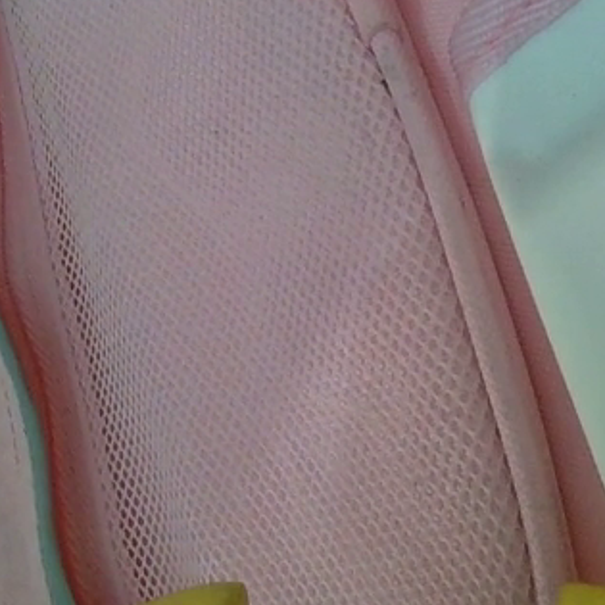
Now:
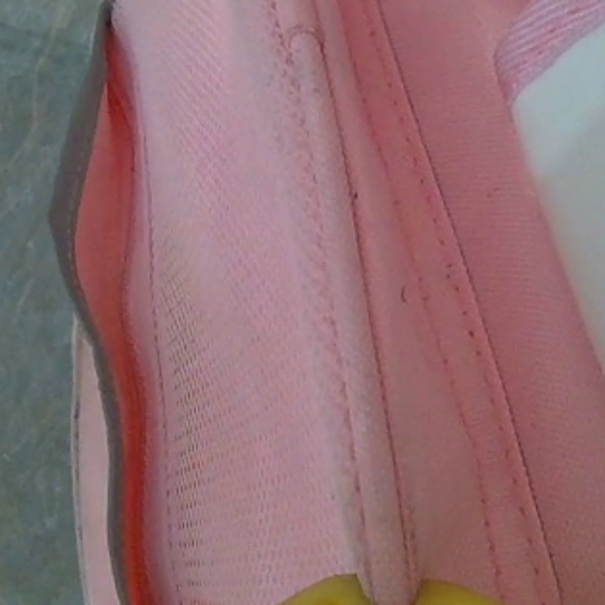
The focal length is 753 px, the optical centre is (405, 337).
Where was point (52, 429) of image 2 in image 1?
out of view
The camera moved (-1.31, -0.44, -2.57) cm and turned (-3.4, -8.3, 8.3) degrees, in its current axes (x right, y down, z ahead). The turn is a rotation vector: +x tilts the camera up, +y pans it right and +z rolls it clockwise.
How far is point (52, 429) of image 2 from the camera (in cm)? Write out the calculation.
Match in image 1: out of view, so can't triangulate
Depth by eye ≈ 48.3 cm
